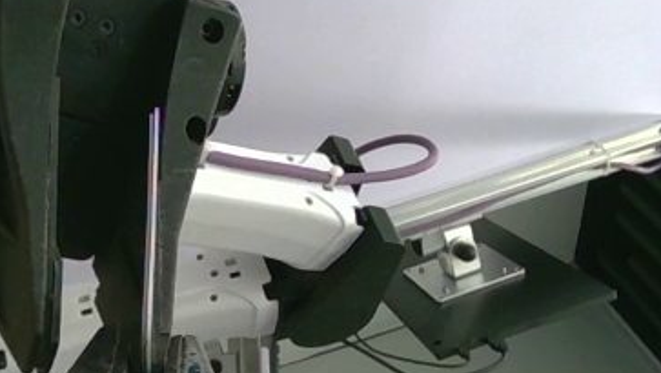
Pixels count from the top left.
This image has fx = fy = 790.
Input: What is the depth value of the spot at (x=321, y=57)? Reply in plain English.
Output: The depth is 31.8 inches.
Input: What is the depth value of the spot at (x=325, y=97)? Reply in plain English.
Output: The depth is 33.1 inches.
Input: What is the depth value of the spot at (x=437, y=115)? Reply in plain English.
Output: The depth is 35.7 inches.
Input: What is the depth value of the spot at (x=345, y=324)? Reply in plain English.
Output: The depth is 21.9 inches.
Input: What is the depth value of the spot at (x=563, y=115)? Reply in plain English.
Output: The depth is 38.3 inches.
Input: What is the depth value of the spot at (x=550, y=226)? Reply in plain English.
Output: The depth is 141.3 inches.
